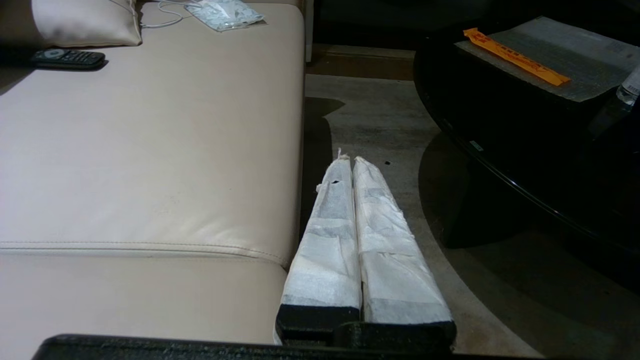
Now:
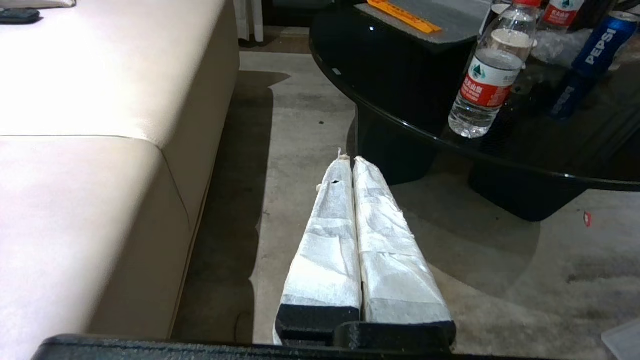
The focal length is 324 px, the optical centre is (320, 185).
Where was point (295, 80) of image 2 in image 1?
[351, 108]
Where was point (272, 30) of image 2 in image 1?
[319, 48]
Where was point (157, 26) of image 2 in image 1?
[240, 71]
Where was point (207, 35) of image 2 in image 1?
[298, 82]
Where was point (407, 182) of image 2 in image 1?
[493, 243]
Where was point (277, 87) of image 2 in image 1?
[332, 117]
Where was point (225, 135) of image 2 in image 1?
hidden
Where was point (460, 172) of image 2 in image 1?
[552, 231]
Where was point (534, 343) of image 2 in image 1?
out of view
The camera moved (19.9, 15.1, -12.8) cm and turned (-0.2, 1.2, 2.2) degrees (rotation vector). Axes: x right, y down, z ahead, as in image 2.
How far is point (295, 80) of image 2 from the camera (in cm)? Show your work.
Same point in image 1: (351, 108)
Lens distortion: small
With the camera's turn undone = (351, 108) rotated by (0.2, -1.2, -2.2) degrees = (341, 106)
Parallax in x = 341 - 295 = 46 px
Pixels from centre = 341 - 320 = 21 px
Depth = (focal length * move right - pixels from centre * move ahead) / parallax = (324 * 19.9 - 21 * (-12.8)) / 46 = (6447.6 - (-268.8)) / 46 = 6716.4 / 46 = 146.0 cm
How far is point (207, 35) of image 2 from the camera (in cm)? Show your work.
Same point in image 1: (298, 82)
Lens distortion: small
With the camera's turn undone = (298, 82) rotated by (0.2, -1.2, -2.2) degrees = (287, 82)
Parallax in x = 287 - 207 = 80 px
Pixels from centre = 287 - 320 = -33 px
Depth = (focal length * move right - pixels from centre * move ahead) / parallax = (324 * 19.9 - (-33) * (-12.8)) / 80 = (6447.6 - 422.4) / 80 = 6025.2 / 80 = 75.3 cm
